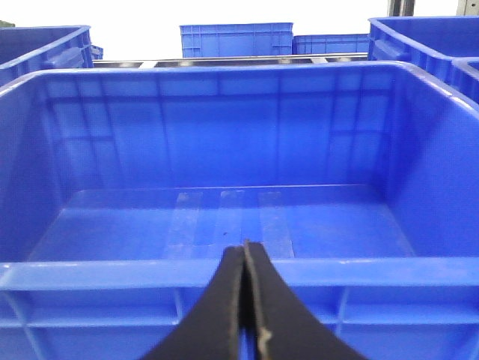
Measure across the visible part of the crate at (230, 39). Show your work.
True size ≈ 36.0 cm
Opposite edges: (182, 41), (292, 38)
Size in the image = √((292 − 182)² + (41 − 38)²) = 110 px
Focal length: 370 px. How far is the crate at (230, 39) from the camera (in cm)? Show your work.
Distance from the camera = focal length × true size ÷ size in the image = 370 × 36.0 ÷ 110 = 121.1 cm
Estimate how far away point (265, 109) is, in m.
0.42
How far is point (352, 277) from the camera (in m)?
0.14
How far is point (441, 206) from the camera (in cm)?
31.7
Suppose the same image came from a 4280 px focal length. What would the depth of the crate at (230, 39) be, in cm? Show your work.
Distance from the camera = focal length × true size ÷ size in the image = 4280 × 36.0 ÷ 110 = 1400.7 cm
